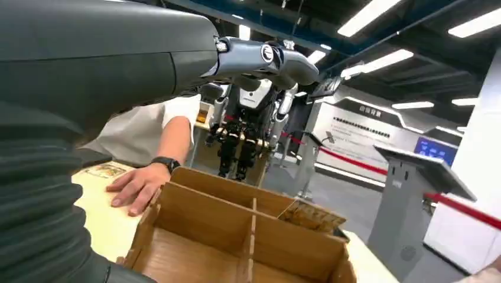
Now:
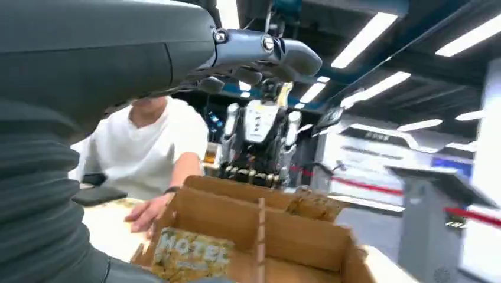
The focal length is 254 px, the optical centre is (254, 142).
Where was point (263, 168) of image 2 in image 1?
[254, 134]
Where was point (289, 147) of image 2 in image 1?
[282, 116]
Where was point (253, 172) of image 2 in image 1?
[243, 136]
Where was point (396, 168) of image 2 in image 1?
[384, 150]
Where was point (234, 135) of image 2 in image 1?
[227, 98]
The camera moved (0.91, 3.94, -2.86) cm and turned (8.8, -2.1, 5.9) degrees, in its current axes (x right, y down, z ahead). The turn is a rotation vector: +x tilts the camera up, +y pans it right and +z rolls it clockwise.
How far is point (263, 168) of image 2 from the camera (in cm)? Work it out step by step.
In image 1: (254, 134)
Lens distortion: small
With the camera's turn undone = (254, 134) rotated by (-8.8, 2.1, -5.9) degrees = (265, 173)
Parallax in y = 173 − 168 = 5 px, too small to triangulate
Depth ≈ 217.1 cm
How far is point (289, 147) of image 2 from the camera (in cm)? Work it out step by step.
In image 1: (282, 116)
Lens distortion: small
With the camera's turn undone = (282, 116) rotated by (-8.8, 2.1, -5.9) degrees = (290, 152)
Parallax in y = 152 − 147 = 5 px, too small to triangulate
Depth ≈ 197.9 cm
